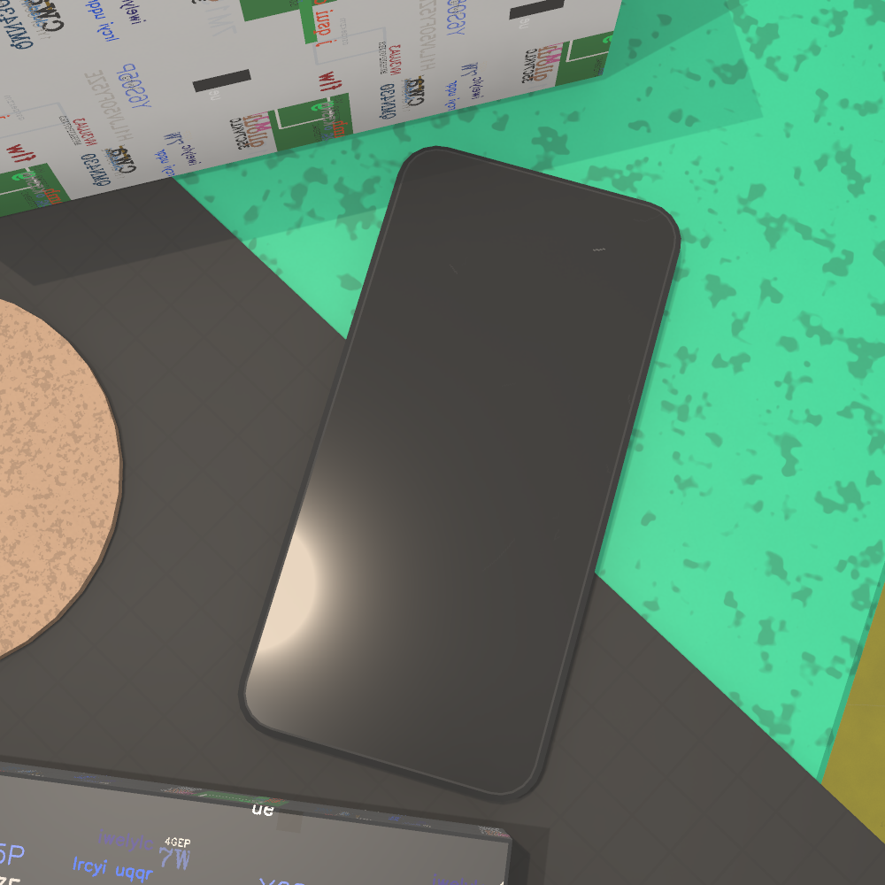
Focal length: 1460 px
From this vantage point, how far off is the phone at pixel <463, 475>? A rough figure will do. 344 millimetres
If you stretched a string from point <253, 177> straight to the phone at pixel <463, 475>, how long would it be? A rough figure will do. 95 millimetres
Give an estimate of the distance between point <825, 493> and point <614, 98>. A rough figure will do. 114 millimetres
